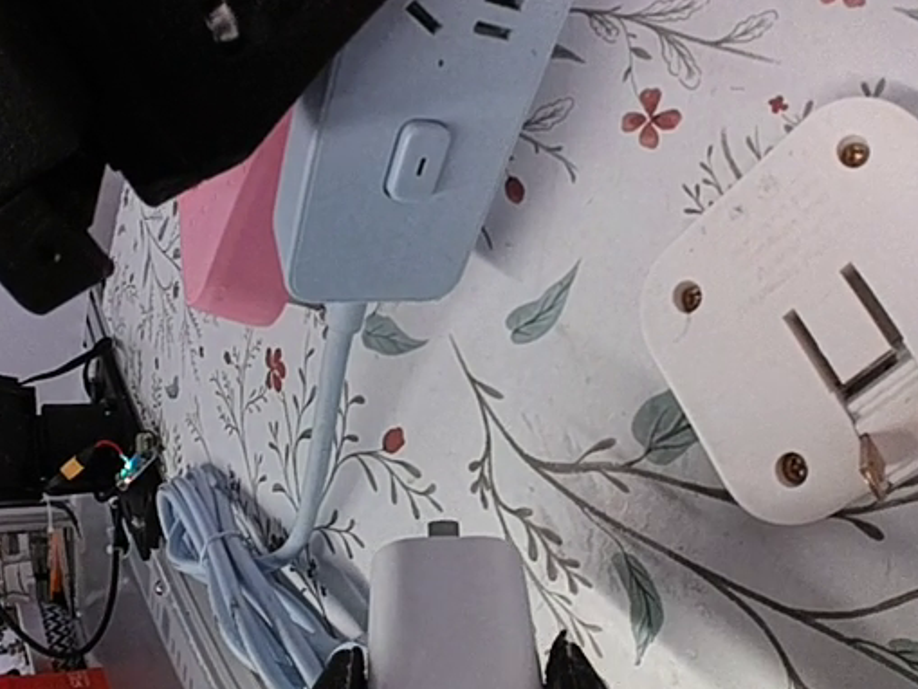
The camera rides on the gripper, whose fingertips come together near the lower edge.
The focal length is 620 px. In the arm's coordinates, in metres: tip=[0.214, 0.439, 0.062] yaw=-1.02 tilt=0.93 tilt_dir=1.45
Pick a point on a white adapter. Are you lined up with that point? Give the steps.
White adapter: at (834, 320)
Where the gripper would land if it went straight down: (624, 599)
Error right in the picture ~ 0.051 m
Error up in the picture ~ 0.057 m
Picture right, in the arm's axes = (cos(yaw), sin(yaw)) = (cos(-1.02), sin(-1.02)) = (0.523, -0.852)
Picture up, in the arm's axes = (-sin(yaw), cos(yaw)) = (0.852, 0.523)
Move = error right * picture right + error up * picture up = 0.051 * (0.523, -0.852) + 0.057 * (0.852, 0.523) = (0.075, -0.014) m
New position = tip + move = (0.214, 0.439) + (0.075, -0.014) = (0.289, 0.425) m
Distance to move = sqrt(0.075**2 + (-0.014)**2) = 0.076 m
Lined up (within 0.02 m)? 0.076 >= 0.02, so no
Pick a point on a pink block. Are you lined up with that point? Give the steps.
Pink block: at (233, 269)
Where the gripper would land if it went straight down: (624, 599)
Error right in the picture ~ -0.105 m
Error up in the picture ~ 0.089 m
Picture right, in the arm's axes = (cos(yaw), sin(yaw)) = (cos(-1.02), sin(-1.02)) = (0.523, -0.852)
Picture up, in the arm's axes = (-sin(yaw), cos(yaw)) = (0.852, 0.523)
Move = error right * picture right + error up * picture up = -0.105 * (0.523, -0.852) + 0.089 * (0.852, 0.523) = (0.021, 0.136) m
New position = tip + move = (0.214, 0.439) + (0.021, 0.136) = (0.235, 0.575) m
Distance to move = sqrt(0.021**2 + 0.136**2) = 0.138 m
Lined up (within 0.02 m)? 0.138 >= 0.02, so no
